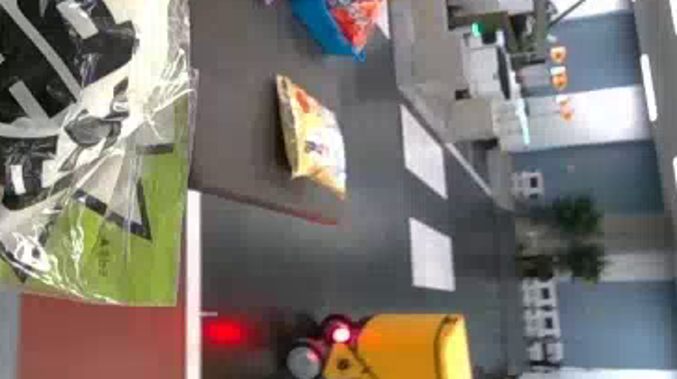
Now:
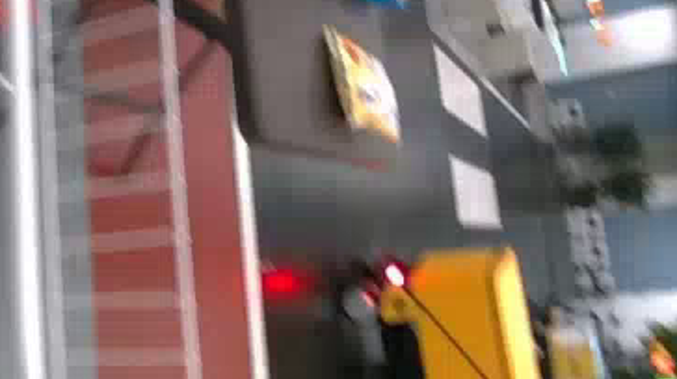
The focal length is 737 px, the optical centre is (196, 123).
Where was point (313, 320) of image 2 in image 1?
[254, 376]
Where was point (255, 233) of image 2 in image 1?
[201, 280]
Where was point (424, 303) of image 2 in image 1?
[370, 366]
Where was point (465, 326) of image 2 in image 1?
out of view
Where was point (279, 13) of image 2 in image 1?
[228, 54]
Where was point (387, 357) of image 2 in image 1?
out of view
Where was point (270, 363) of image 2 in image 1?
out of view
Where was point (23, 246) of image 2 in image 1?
out of view
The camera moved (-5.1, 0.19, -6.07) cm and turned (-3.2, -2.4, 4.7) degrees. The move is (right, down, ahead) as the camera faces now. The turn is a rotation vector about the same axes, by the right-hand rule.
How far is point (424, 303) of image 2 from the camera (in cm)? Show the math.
In image 1: (370, 366)
Lens distortion: small
With the camera's turn undone = (370, 366) rotated by (3.2, 2.4, -4.7) degrees = (417, 307)
Parallax in x = 417 - 424 = -7 px, too small to triangulate
Depth by eye ≈ 310.2 cm
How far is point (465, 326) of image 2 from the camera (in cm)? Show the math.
In image 1: out of view, so can't triangulate
Depth by eye ≈ 300.1 cm
